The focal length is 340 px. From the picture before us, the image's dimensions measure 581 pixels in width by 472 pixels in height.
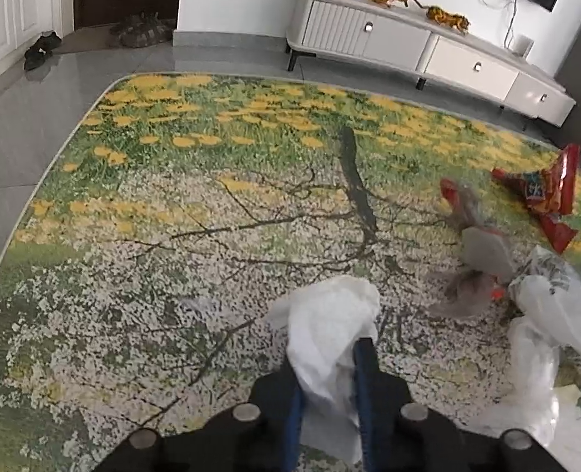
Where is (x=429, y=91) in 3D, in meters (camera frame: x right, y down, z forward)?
(0.739, -0.812, 1.652)

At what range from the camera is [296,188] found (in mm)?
201

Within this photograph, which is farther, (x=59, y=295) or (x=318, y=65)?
(x=318, y=65)

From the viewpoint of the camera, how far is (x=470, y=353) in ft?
0.465

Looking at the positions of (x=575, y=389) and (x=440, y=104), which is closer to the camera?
(x=575, y=389)

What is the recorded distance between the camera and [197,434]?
0.226 feet

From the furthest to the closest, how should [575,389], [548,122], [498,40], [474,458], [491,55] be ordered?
1. [548,122]
2. [498,40]
3. [491,55]
4. [575,389]
5. [474,458]

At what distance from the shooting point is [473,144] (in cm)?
29.8

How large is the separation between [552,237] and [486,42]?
6.491 feet

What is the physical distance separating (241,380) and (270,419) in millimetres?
47

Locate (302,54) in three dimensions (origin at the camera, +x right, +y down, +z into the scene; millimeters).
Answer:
(33, -840, 1421)

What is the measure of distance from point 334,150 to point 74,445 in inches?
9.06

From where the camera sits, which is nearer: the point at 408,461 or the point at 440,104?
the point at 408,461

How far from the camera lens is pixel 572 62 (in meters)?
1.481

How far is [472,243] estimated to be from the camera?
13.8 centimetres

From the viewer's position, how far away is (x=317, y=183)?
207mm

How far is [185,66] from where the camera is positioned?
1362 millimetres

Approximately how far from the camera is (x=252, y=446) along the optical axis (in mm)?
69

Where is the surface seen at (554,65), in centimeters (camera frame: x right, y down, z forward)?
(175.8, -124.1, 161.1)

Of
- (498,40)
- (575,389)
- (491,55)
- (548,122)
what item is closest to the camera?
(575,389)

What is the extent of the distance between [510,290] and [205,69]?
1.527 m

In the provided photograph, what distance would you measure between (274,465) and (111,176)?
7.18 inches

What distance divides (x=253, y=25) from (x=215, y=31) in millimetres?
200
